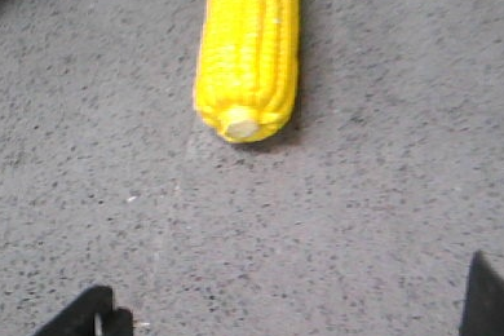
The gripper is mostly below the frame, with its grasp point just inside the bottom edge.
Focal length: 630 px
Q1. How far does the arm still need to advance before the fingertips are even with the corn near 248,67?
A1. ~7.3 in.

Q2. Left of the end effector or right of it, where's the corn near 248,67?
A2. Left.

